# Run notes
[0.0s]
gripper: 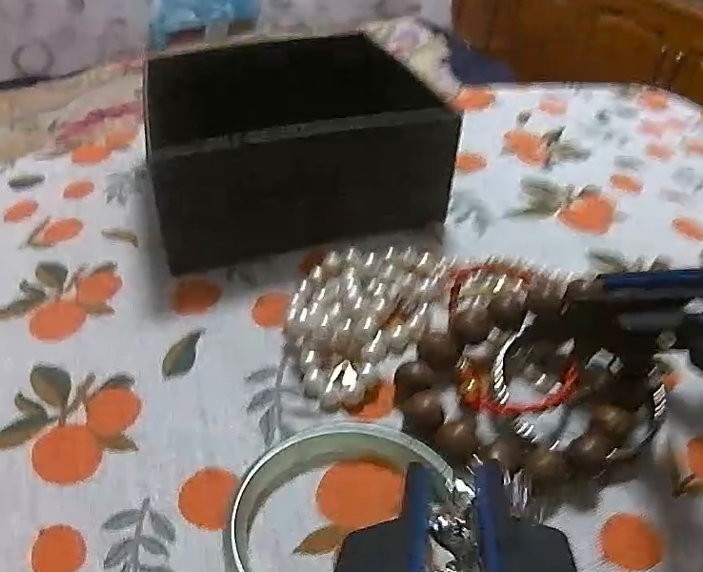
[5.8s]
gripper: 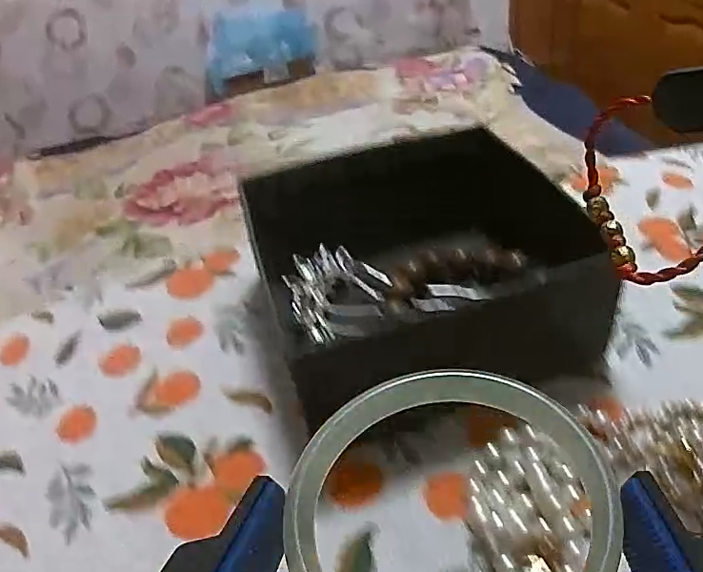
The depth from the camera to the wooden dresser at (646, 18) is 1436 millimetres.
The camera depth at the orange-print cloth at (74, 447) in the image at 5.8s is 232 millimetres.
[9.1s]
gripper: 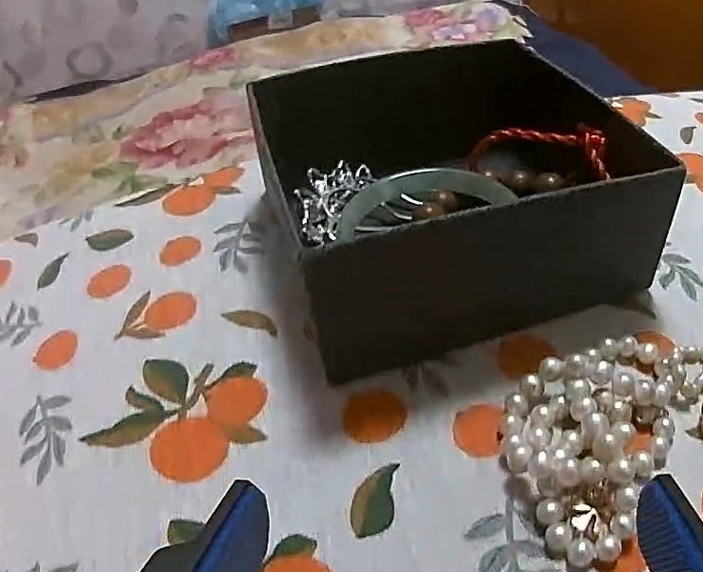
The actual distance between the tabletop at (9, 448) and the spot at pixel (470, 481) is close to 164 millimetres.
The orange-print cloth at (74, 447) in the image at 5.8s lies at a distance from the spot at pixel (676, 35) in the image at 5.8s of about 1690 millimetres.
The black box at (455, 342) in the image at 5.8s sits 194 millimetres from the camera.
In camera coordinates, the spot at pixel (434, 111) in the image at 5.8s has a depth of 1208 millimetres.
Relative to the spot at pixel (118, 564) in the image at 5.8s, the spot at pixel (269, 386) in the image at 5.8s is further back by 59 millimetres.
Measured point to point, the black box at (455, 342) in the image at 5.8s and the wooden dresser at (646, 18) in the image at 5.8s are 1689 millimetres apart.
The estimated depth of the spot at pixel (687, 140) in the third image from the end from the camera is 373 millimetres.
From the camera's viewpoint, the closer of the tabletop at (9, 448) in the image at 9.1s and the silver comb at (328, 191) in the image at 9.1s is the tabletop.
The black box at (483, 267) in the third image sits 170 millimetres from the camera.
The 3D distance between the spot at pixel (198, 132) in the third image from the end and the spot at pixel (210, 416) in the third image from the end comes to 187 millimetres.
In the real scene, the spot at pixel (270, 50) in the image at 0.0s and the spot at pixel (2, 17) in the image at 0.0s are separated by 1917 millimetres, point to point.
